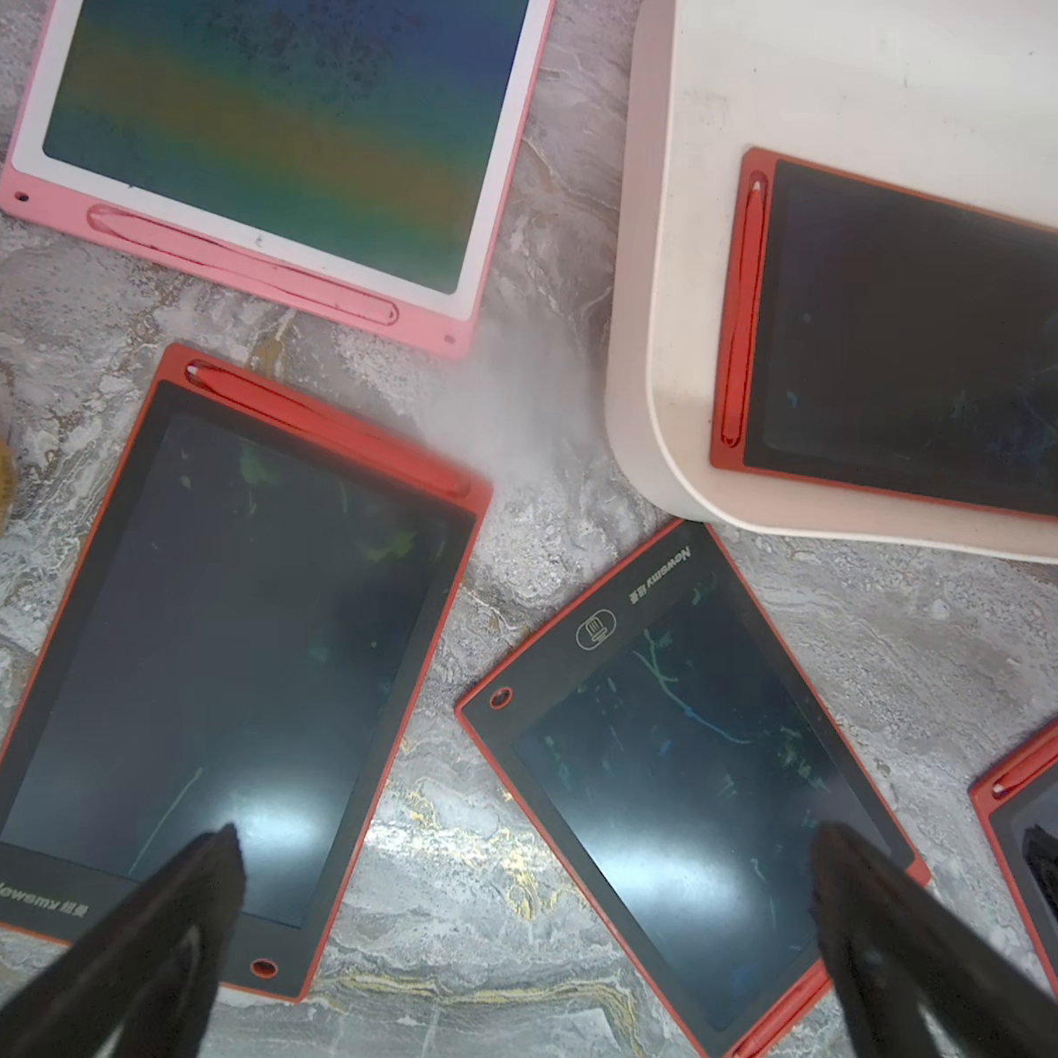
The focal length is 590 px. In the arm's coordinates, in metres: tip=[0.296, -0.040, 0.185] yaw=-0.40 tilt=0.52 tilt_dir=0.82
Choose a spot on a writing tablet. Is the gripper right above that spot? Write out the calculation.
Writing tablet: at (235, 655)
Spot straight below the gripper: (450, 647)
Error right in the picture ≈ -0.089 m
Error up in the picture ≈ 0.000 m
Picture right, in the arm's axes = (cos(yaw), sin(yaw)) = (cos(-0.40), sin(-0.40)) = (0.921, -0.389)
Picture up, in the arm's axes = (-sin(yaw), cos(yaw)) = (0.389, 0.921)
Move = error right * picture right + error up * picture up = -0.089 * (0.921, -0.389) + 0.000 * (0.389, 0.921) = (-0.082, 0.035) m
Target = tip + move = (0.296, -0.040) + (-0.082, 0.035) = (0.214, -0.005) m
Length of the move = sqrt((-0.082)^2 + 0.035^2) = 0.089 m
Lined up (within 0.02 m)? 0.089 >= 0.02, so no
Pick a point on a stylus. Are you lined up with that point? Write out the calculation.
Stylus: at (747, 284)
Spot straight below the gripper: (450, 647)
Error right in the picture ≈ 0.139 m
Error up in the picture ≈ 0.157 m
Picture right, in the arm's axes = (cos(yaw), sin(yaw)) = (cos(-0.40), sin(-0.40)) = (0.921, -0.389)
Picture up, in the arm's axes = (-sin(yaw), cos(yaw)) = (0.389, 0.921)
Move = error right * picture right + error up * picture up = 0.139 * (0.921, -0.389) + 0.157 * (0.389, 0.921) = (0.189, 0.091) m
Target = tip + move = (0.296, -0.040) + (0.189, 0.091) = (0.485, 0.051) m
Length of the move = sqrt(0.189^2 + 0.091^2) = 0.210 m
Lined up (within 0.02 m)? 0.210 >= 0.02, so no
